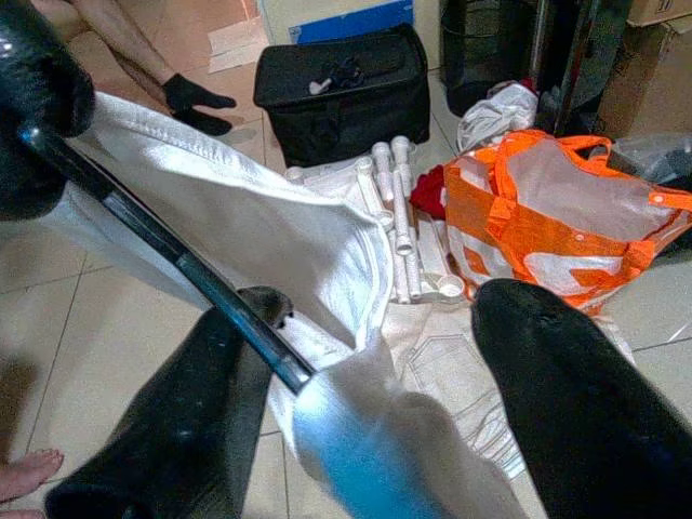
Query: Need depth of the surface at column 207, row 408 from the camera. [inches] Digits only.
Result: 2.5
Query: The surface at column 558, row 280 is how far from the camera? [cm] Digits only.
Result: 73.6
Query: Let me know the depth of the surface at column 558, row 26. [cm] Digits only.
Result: 83.2
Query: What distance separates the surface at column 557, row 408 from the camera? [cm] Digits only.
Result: 6.9
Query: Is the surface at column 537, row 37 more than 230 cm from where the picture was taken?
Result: no
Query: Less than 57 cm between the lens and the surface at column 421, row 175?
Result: no
